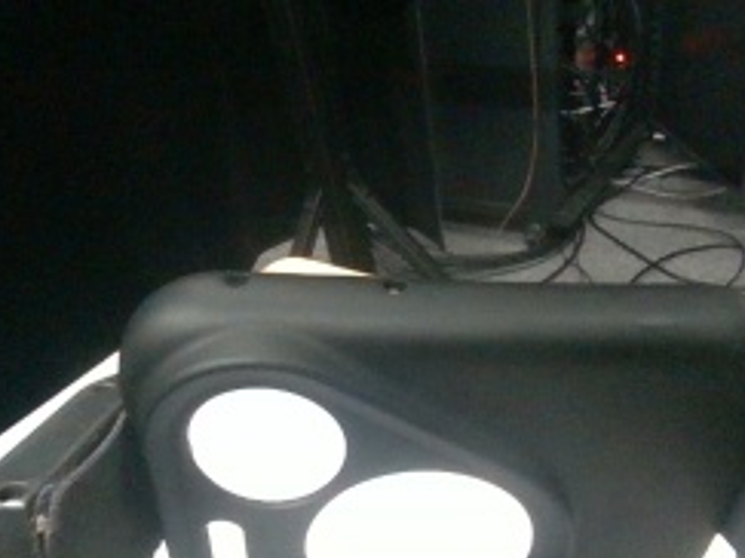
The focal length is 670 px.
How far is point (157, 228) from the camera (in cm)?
130.9
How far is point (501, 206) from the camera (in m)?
1.655
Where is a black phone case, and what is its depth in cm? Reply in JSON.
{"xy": [443, 538], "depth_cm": 8.2}
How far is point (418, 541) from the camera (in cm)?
8.3
